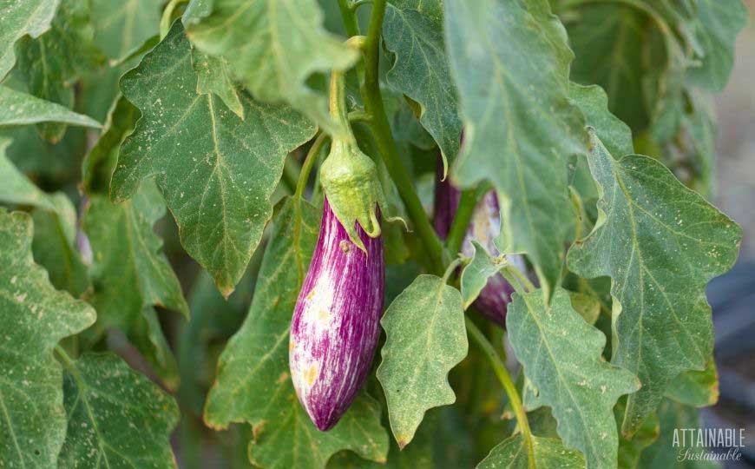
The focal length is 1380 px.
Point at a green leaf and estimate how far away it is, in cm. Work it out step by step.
Pixel: (654, 269)
Opposite edges: (644, 157), (654, 407)
Span in the image = √((654 - 644)² + (407 - 157)²) = 250 px
Actual span ≈ 14.4 cm
Distance = focal length · actual span / span in the image = 1380 · 14.4 / 250 = 79.5 cm
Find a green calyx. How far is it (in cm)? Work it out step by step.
Pixel: (353, 189)
Opposite edges: (338, 140), (365, 251)
Span in the image = √((365 - 338)² + (251 - 140)²) = 114 px
Actual span ≈ 6.2 cm
Distance = focal length · actual span / span in the image = 1380 · 6.2 / 114 = 75.1 cm
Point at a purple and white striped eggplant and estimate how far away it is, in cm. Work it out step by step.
Pixel: (337, 320)
Opposite edges: (321, 428), (356, 223)
Span in the image = √((356 - 321)² + (428 - 223)²) = 208 px
Actual span ≈ 11.5 cm
Distance = focal length · actual span / span in the image = 1380 · 11.5 / 208 = 76.3 cm
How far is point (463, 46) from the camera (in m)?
0.641
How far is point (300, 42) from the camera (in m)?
0.635
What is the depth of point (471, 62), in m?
0.636
